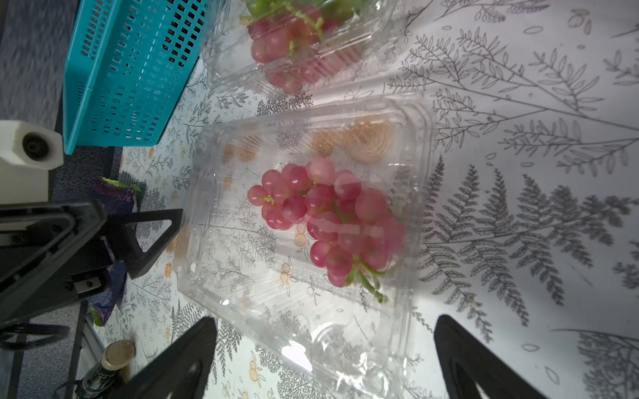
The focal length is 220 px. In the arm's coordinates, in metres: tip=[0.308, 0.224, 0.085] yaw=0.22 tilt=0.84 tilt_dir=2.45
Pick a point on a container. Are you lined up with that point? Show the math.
Container: at (245, 269)
Going straight down, the gripper lands at: (382, 296)
Gap right in the picture ≈ -0.151 m
Gap up in the picture ≈ 0.006 m
Picture right, in the arm's axes = (cos(yaw), sin(yaw)) = (cos(0.22), sin(0.22)) = (0.976, 0.218)
Picture up, in the arm's axes = (-sin(yaw), cos(yaw)) = (-0.218, 0.976)
Move = gap right × picture right + gap up × picture up = -0.151 × (0.976, 0.218) + 0.006 × (-0.218, 0.976) = (-0.149, -0.027) m
New position = tip + move = (0.308, 0.224) + (-0.149, -0.027) = (0.159, 0.197) m
Distance to move = √((-0.149)² + (-0.027)²) = 0.151 m
Lined up (within 0.02 m)? 0.151 ≥ 0.02, so no
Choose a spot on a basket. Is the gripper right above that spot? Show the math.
Basket: at (134, 50)
Going straight down, the gripper lands at: (382, 296)
Gap right in the picture ≈ -0.296 m
Gap up in the picture ≈ 0.264 m
Picture right, in the arm's axes = (cos(yaw), sin(yaw)) = (cos(0.22), sin(0.22)) = (0.976, 0.218)
Picture up, in the arm's axes = (-sin(yaw), cos(yaw)) = (-0.218, 0.976)
Move = gap right × picture right + gap up × picture up = -0.296 × (0.976, 0.218) + 0.264 × (-0.218, 0.976) = (-0.346, 0.193) m
New position = tip + move = (0.308, 0.224) + (-0.346, 0.193) = (-0.038, 0.417) m
Distance to move = √((-0.346)² + 0.193²) = 0.396 m
Lined up (within 0.02 m)? 0.396 ≥ 0.02, so no
